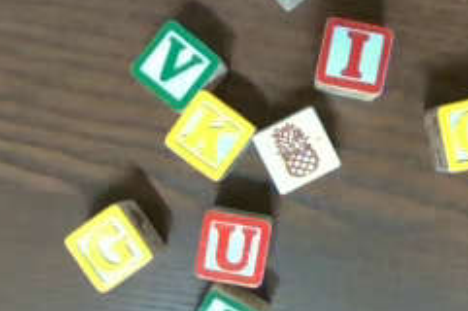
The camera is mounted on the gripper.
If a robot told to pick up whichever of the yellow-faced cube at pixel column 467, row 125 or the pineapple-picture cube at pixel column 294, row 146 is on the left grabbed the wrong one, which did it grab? the yellow-faced cube
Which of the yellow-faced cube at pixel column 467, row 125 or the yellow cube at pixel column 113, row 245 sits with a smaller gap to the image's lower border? the yellow cube
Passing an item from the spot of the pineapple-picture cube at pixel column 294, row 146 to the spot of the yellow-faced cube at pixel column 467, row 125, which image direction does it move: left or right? right
